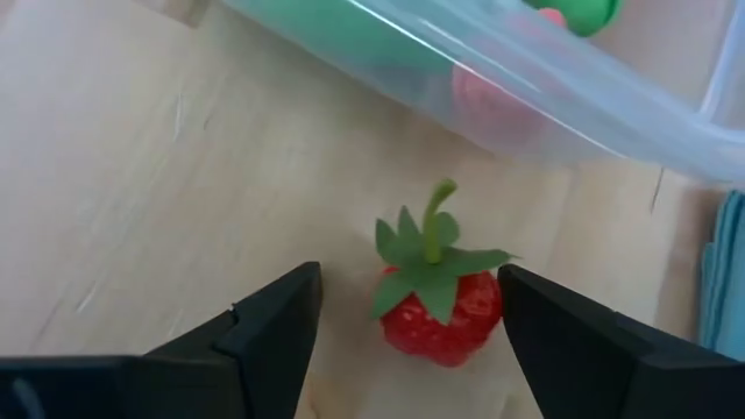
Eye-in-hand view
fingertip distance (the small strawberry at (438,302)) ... 1.5 centimeters
